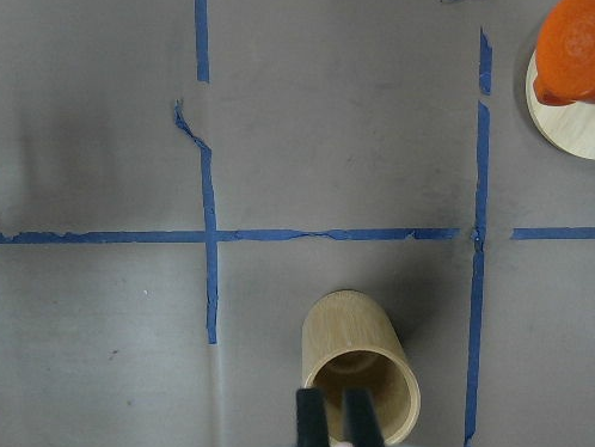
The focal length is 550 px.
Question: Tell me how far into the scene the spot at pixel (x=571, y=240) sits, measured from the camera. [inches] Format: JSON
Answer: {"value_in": 18.9}

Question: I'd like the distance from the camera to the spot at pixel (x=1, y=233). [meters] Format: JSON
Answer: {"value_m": 0.497}

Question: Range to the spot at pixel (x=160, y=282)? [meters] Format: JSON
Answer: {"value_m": 0.500}

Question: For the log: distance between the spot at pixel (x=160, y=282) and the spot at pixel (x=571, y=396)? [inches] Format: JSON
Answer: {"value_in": 15.3}

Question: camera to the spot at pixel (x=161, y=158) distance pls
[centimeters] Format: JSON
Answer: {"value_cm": 48.0}

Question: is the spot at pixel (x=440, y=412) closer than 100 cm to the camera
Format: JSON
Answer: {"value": true}

